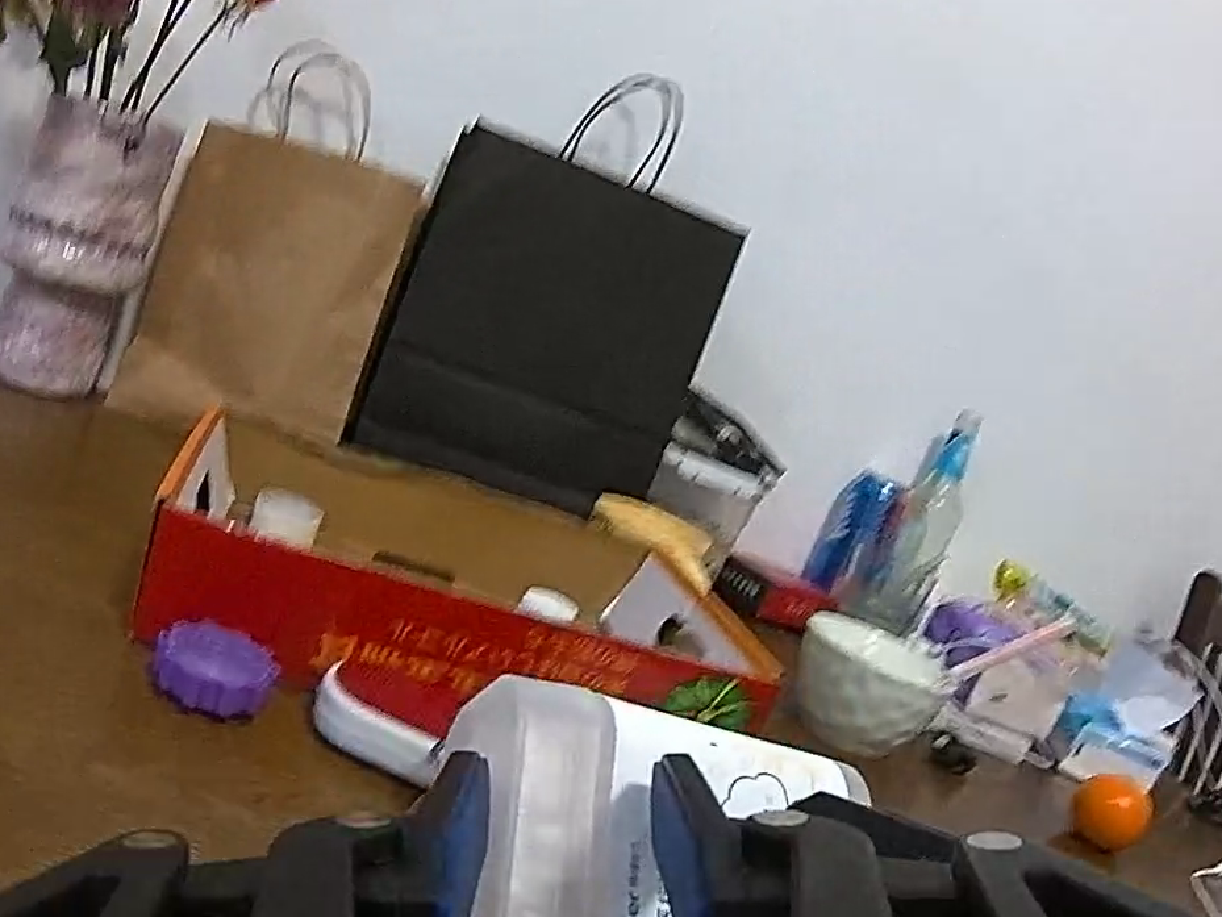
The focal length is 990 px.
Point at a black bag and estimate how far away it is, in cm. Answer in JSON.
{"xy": [557, 315], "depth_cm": 80.0}
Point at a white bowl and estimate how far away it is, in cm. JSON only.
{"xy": [866, 699], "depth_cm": 64.9}
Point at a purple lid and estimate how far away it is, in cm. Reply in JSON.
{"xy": [215, 666], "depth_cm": 39.9}
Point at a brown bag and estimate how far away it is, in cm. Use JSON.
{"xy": [267, 288], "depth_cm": 78.5}
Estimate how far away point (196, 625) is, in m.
0.42
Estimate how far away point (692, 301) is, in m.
0.82
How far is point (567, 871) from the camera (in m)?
0.14
